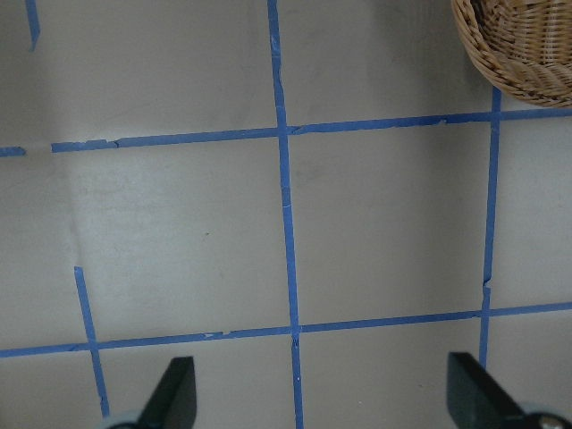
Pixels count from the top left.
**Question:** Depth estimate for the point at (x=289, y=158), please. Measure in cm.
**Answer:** 45.8 cm.

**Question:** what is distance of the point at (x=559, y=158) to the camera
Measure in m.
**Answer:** Roughly 0.471 m from the viewpoint.

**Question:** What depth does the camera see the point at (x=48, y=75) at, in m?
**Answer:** I'd say 0.428 m.

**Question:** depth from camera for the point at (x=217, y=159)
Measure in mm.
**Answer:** About 455 mm from the camera.

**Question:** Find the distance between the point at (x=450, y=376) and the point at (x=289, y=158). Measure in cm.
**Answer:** Just about 34.1 cm.

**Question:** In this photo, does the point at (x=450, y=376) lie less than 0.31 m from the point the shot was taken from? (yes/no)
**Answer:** Yes

